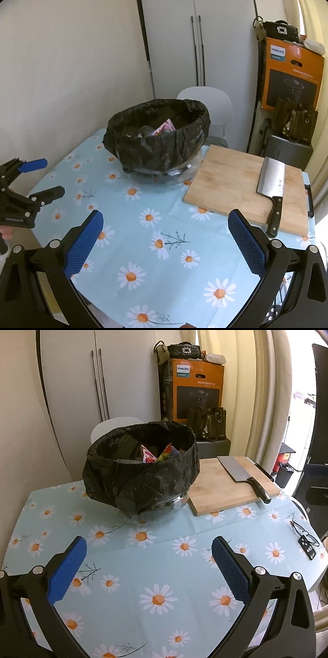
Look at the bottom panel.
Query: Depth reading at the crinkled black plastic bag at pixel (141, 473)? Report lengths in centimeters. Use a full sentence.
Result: The z-distance from the camera to the crinkled black plastic bag at pixel (141, 473) is 25.2 centimetres.
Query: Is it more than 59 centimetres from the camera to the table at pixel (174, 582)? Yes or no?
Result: no
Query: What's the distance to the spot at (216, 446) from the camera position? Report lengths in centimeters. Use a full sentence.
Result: The z-distance from the camera to the spot at (216, 446) is 106.9 centimetres.
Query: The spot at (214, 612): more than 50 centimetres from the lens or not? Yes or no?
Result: no
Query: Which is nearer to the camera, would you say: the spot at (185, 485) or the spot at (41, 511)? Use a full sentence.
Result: Comparing the spot at (185, 485) with the spot at (41, 511), the nearer to the camera is the spot at (185, 485).
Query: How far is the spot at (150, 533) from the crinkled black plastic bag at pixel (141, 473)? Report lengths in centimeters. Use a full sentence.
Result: The segment joining the spot at (150, 533) and the crinkled black plastic bag at pixel (141, 473) has a length of 16.9 centimetres.
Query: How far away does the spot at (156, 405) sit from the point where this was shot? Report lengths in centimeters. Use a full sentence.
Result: The distance between the camera and the spot at (156, 405) comes out to 123.8 centimetres.
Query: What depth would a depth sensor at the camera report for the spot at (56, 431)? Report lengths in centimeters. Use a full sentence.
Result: The spot at (56, 431) appears at a camera distance of 107.9 centimetres.
